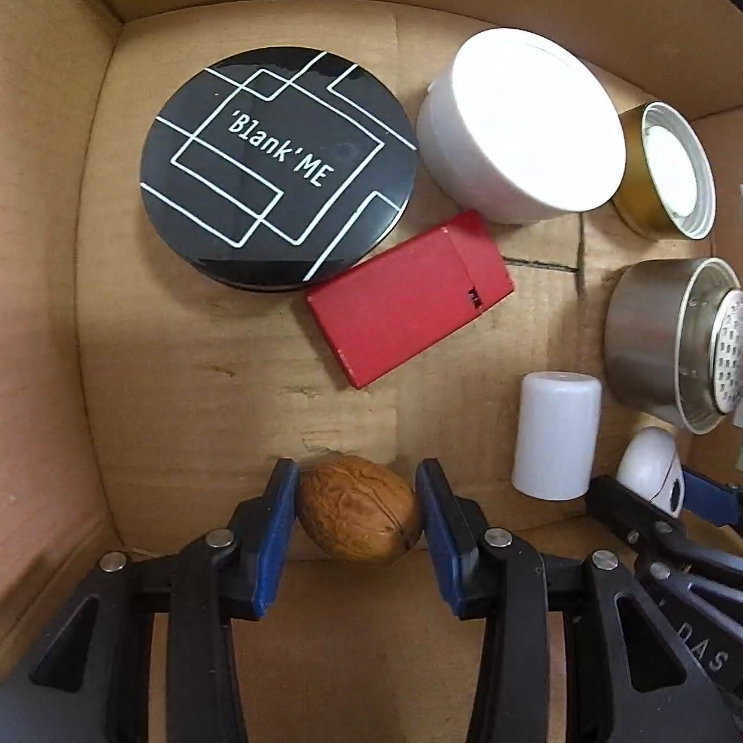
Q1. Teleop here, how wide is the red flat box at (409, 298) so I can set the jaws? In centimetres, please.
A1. 2.9 centimetres.

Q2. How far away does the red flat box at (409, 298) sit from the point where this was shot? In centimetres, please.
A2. 9.8 centimetres.

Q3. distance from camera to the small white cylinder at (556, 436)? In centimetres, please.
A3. 10.2 centimetres.

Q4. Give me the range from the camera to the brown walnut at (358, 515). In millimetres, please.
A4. 94 millimetres.

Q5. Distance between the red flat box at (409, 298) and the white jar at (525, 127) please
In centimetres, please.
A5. 5.7 centimetres.

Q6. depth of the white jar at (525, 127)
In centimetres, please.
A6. 6.8 centimetres.

